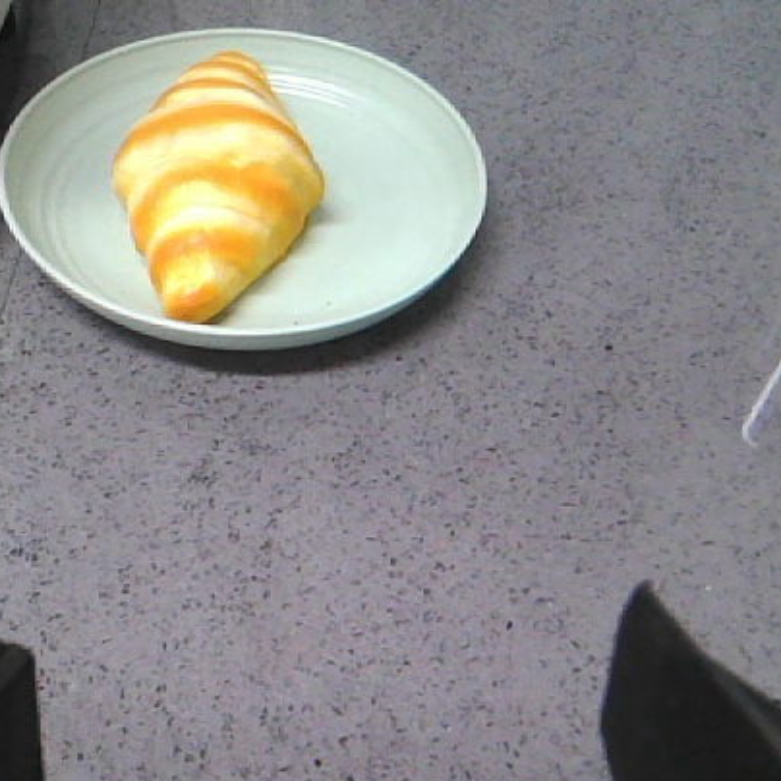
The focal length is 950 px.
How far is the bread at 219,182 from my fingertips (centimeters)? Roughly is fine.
27 cm
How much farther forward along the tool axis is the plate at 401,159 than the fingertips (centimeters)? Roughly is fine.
34 cm
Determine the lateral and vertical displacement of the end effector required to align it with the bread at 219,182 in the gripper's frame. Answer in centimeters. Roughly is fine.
Left 3 cm / up 4 cm
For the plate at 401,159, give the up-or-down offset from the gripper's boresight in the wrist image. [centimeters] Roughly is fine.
Up 4 cm
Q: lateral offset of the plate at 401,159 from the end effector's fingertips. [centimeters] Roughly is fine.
Right 4 cm
